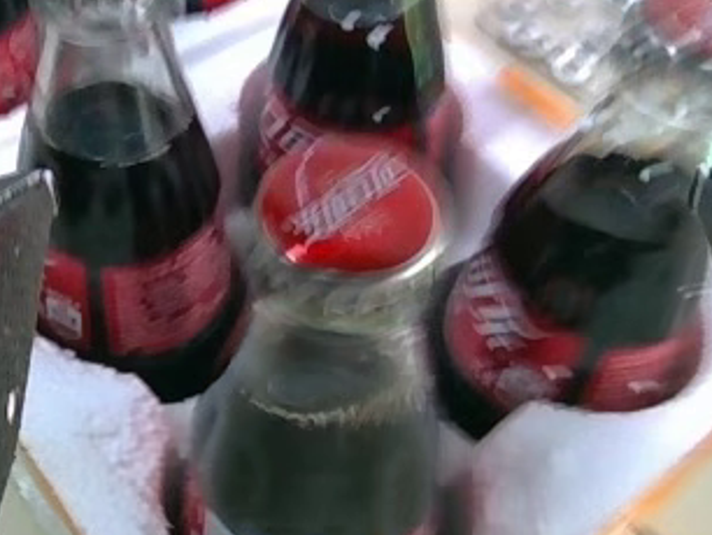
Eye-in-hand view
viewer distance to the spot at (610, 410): 0.216 metres.
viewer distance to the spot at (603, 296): 0.197 metres.
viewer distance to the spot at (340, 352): 0.149 metres.
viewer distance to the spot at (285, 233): 0.139 metres.
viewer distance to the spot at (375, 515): 0.169 metres.
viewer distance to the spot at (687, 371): 0.222 metres.
